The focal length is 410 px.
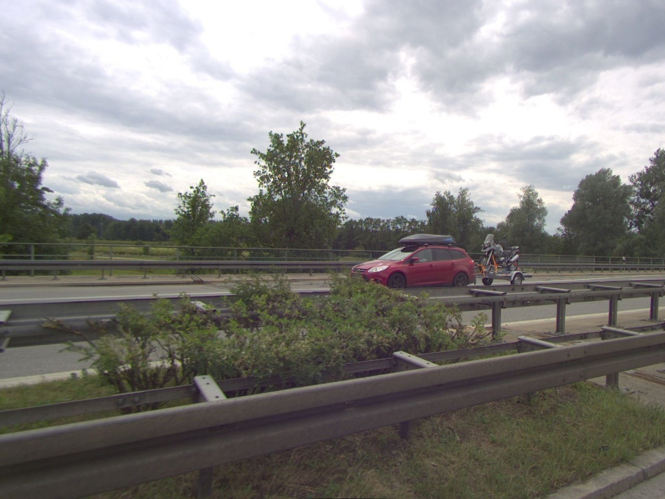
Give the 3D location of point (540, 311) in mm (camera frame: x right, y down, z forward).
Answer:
(4323, 1239, 8310)

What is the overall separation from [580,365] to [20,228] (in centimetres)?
3536

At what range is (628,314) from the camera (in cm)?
745

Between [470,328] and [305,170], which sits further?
[305,170]

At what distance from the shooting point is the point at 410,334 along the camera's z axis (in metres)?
3.17

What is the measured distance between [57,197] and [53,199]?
11.1 inches

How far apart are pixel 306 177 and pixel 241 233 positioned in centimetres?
764

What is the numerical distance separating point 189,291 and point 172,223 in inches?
1783

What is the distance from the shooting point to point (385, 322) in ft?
10.8

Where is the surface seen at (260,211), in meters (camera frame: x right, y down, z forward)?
(-6.10, -3.10, 35.28)

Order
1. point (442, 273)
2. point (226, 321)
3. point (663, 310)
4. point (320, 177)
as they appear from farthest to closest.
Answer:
point (320, 177) → point (442, 273) → point (663, 310) → point (226, 321)

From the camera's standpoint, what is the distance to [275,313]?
3277 millimetres

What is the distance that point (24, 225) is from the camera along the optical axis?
29.5m

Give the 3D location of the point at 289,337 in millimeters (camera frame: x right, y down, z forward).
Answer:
(-280, 551, 2691)

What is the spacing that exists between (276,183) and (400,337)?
36.4 metres

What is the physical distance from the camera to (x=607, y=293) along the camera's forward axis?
6069mm

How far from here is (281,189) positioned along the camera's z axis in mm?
33429

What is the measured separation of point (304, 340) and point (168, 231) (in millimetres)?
52502

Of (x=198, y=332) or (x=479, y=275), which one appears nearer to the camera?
(x=198, y=332)

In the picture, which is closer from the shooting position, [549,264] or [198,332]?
[198,332]

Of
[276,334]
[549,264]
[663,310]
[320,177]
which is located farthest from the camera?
[320,177]

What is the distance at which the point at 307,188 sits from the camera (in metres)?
35.2

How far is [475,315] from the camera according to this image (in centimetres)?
365
